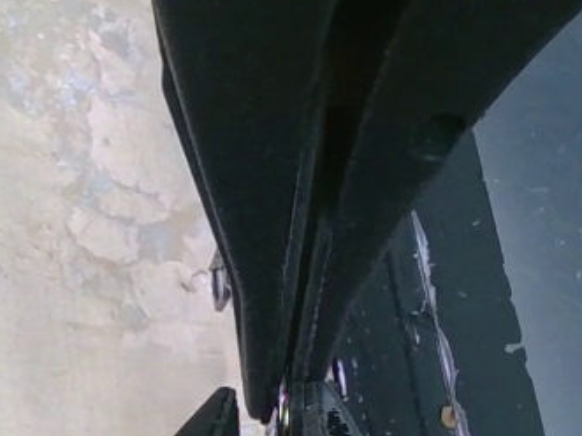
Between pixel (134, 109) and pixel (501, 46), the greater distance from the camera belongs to pixel (134, 109).
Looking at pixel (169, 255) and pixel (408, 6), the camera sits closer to pixel (408, 6).
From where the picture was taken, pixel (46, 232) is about 16.6 inches away.
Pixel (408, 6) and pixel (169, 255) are 14.0 inches apart.
